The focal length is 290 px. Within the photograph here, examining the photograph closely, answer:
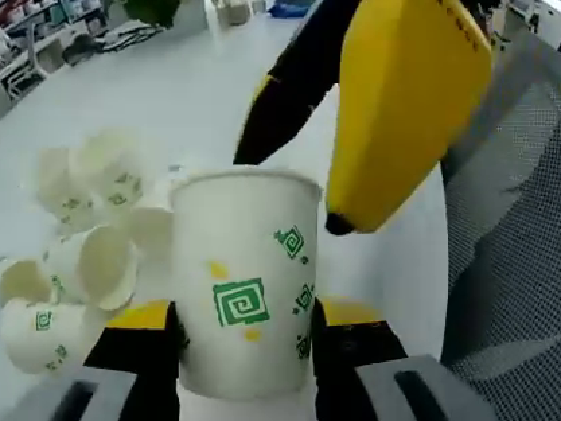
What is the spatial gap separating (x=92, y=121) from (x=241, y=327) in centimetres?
50.9

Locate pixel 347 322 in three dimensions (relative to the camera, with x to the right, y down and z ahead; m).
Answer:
(0.024, 0.039, 0.093)

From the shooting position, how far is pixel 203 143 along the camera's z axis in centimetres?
34.0

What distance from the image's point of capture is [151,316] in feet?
0.30

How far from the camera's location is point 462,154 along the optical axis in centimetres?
28.8

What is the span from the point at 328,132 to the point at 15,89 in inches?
111.67

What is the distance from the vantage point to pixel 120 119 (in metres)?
0.41

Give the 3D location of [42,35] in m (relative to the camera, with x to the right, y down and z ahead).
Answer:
(-3.146, -2.249, 2.243)

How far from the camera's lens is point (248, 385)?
0.08 metres

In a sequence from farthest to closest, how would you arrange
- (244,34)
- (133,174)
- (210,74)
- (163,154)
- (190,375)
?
(244,34) > (210,74) > (163,154) > (133,174) > (190,375)

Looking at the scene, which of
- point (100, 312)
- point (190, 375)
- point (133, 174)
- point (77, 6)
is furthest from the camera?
point (77, 6)

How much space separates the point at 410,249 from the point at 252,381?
7.52 inches

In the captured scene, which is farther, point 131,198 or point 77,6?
point 77,6

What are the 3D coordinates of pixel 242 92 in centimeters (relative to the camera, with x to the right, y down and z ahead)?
(-5.5, -17.8, 40.2)

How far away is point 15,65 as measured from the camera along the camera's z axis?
4.788ft

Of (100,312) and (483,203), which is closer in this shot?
(100,312)

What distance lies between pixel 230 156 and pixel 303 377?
26.5 centimetres

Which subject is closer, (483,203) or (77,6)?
(483,203)

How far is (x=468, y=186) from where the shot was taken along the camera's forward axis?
29.2 centimetres

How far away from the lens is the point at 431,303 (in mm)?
199

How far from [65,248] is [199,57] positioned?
484 mm

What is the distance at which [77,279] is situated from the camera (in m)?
0.18

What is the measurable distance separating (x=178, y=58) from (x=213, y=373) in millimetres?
625
